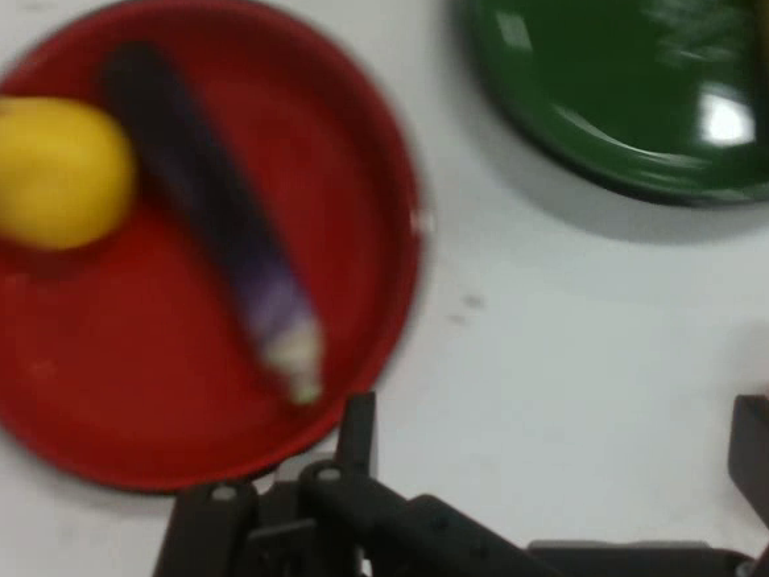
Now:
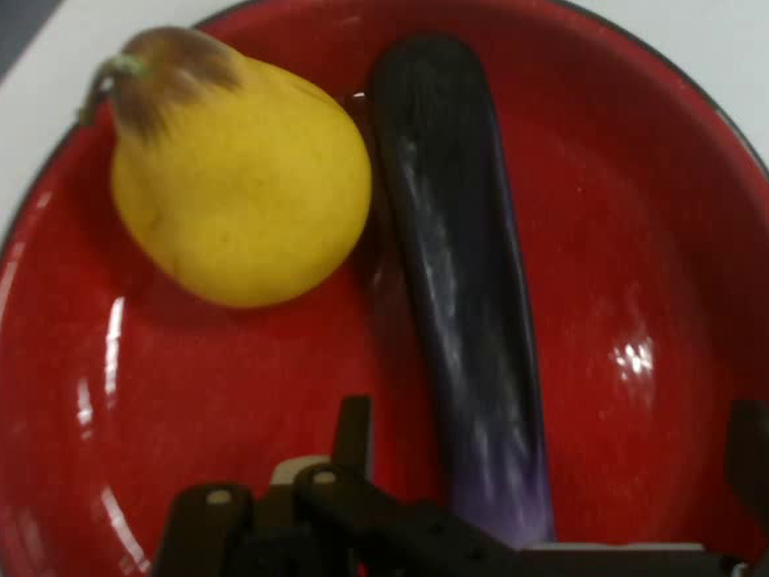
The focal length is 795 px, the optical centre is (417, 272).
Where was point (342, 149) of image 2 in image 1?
[89, 128]
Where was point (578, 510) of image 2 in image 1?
[324, 286]
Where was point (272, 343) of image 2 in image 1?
[111, 267]
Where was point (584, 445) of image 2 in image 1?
[317, 248]
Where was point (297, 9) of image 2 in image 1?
[43, 60]
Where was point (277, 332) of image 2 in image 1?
[112, 259]
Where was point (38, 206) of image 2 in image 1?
out of view
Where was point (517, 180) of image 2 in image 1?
[224, 109]
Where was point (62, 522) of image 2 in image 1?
[17, 409]
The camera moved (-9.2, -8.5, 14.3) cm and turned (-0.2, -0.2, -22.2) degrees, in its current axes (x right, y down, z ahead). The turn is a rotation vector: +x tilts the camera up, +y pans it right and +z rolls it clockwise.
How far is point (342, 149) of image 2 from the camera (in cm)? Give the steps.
Match in image 1: (89, 128)
Lens distortion: small
Without the rotation = (89, 128) rotated by (0.2, 0.2, 22.2) degrees = (171, 13)
Parallax in x = 171 - 342 = -171 px
Pixels from centre = 171 - 417 = -246 px
Depth = (focal length * move right - pixels from centre * move ahead) / parallax = (795 * (-9.2) - (-246) * 14.3) / (-171) = (-7314 - (-3517.8)) / (-171) = -3796.2 / (-171) = 22.2 cm
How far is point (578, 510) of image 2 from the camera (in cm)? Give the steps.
Match in image 1: (324, 286)
Lens distortion: small
Without the rotation = (324, 286) rotated by (0.2, 0.2, 22.2) degrees = (329, 248)
Parallax in y = 248 - 510 = -262 px
Pixels from centre = 248 - 272 = -24 px
Depth = (focal length * move down - pixels from centre * move ahead) / parallax = (795 * (-8.5) - (-24) * 14.3) / (-262) = (-6757.5 - (-343.2)) / (-262) = -6414.3 / (-262) = 24.5 cm
